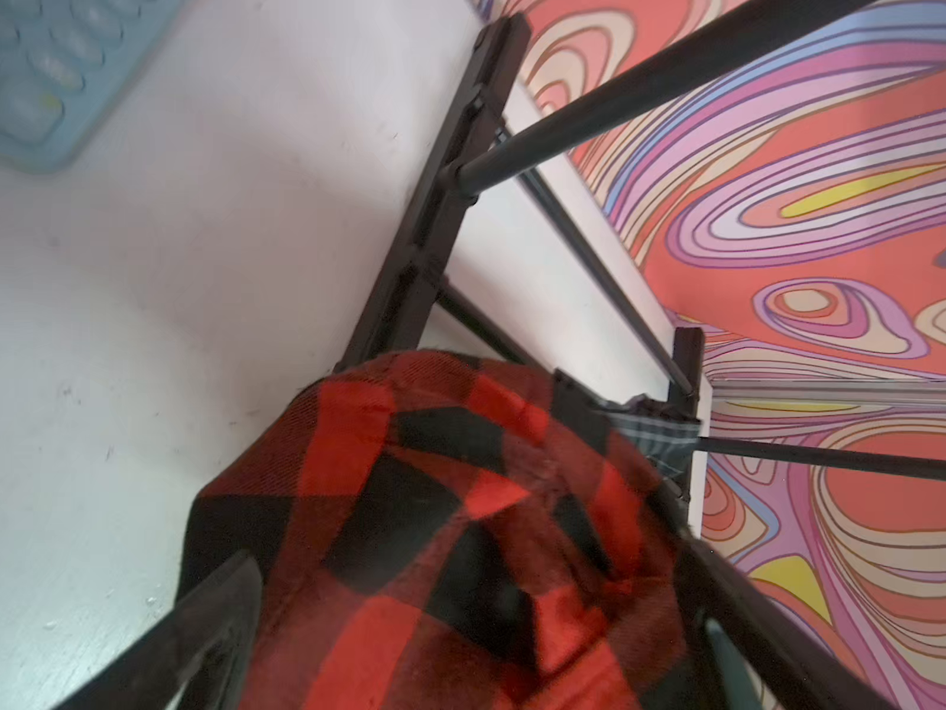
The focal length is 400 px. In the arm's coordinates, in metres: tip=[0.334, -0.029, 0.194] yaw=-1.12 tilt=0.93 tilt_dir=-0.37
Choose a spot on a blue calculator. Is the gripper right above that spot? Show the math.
Blue calculator: at (13, 72)
Going straight down, the gripper lands at: (230, 475)
Offset right in the picture ~ -0.093 m
Offset up in the picture ~ 0.163 m
Picture right, in the arm's axes = (cos(yaw), sin(yaw)) = (cos(-1.12), sin(-1.12)) = (0.436, -0.900)
Picture up, in the arm's axes = (-sin(yaw), cos(yaw)) = (0.900, 0.436)
Move = offset right * picture right + offset up * picture up = -0.093 * (0.436, -0.900) + 0.163 * (0.900, 0.436) = (0.106, 0.155) m
New position = tip + move = (0.334, -0.029) + (0.106, 0.155) = (0.440, 0.126) m
Length of the move = sqrt(0.106**2 + 0.155**2) = 0.188 m
Lined up (within 0.02 m)? 0.188 >= 0.02, so no
